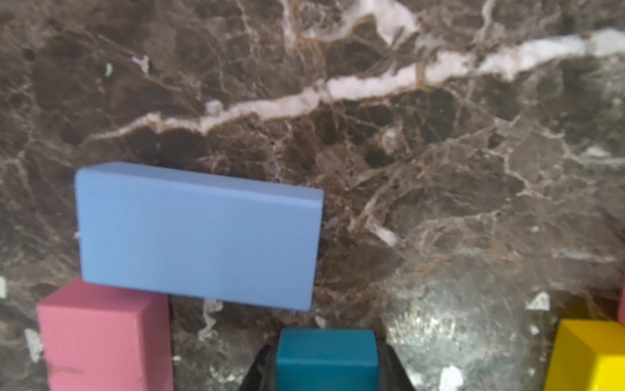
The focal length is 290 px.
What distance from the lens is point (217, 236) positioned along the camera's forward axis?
7.4cm

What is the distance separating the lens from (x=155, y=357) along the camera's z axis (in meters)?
0.09

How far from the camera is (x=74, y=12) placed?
0.259ft

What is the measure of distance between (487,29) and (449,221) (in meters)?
0.05

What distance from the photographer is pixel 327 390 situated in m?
0.08

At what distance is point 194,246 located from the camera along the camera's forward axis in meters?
0.07

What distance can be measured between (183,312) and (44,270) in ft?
0.15

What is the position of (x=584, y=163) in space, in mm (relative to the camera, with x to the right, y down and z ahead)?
(77, -8, 78)

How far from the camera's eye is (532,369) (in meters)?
0.09

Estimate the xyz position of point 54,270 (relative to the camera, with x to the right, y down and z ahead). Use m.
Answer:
(-0.081, 0.022, 0.096)

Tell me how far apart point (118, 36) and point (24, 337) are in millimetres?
98

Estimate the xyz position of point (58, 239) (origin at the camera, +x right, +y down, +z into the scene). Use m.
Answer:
(-0.078, 0.013, 0.094)

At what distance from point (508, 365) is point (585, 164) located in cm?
6.4

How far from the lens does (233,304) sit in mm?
95

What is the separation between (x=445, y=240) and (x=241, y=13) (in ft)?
0.27

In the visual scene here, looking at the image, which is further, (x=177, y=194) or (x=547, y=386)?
(x=547, y=386)

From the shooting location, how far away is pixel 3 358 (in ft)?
0.35

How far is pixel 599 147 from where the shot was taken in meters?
0.08

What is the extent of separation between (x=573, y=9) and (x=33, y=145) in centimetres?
15.0
